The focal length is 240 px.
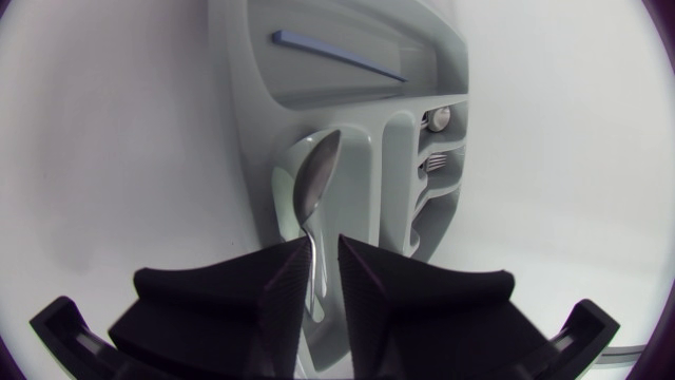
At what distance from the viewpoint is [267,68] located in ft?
0.341

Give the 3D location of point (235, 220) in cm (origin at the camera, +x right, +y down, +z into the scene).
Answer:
(-4.5, 2.1, 11.0)

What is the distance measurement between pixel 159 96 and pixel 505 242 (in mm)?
786

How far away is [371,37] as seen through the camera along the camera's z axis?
0.168 meters

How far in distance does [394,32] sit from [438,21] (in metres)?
0.046

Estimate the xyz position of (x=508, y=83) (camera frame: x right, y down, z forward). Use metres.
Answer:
(0.456, -0.237, 0.443)

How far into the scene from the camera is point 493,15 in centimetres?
39.9

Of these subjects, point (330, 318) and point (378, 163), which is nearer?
point (378, 163)

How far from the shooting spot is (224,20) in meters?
0.054

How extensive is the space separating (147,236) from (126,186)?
2.3 cm

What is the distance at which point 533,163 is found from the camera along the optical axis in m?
0.452

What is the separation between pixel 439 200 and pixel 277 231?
348 millimetres

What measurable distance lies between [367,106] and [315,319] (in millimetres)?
168

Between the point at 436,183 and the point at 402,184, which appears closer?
the point at 402,184

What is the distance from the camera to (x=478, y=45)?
0.461 meters

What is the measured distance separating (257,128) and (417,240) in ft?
0.627

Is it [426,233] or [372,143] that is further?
[426,233]

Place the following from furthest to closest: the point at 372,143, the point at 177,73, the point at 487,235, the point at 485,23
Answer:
the point at 487,235, the point at 485,23, the point at 372,143, the point at 177,73

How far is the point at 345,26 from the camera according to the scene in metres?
0.141

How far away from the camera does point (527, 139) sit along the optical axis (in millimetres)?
449

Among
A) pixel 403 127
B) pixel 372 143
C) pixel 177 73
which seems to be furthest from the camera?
pixel 403 127

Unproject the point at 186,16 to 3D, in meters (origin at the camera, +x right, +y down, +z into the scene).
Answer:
(-0.057, -0.065, 0.067)

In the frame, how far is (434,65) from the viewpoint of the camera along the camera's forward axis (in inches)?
12.02
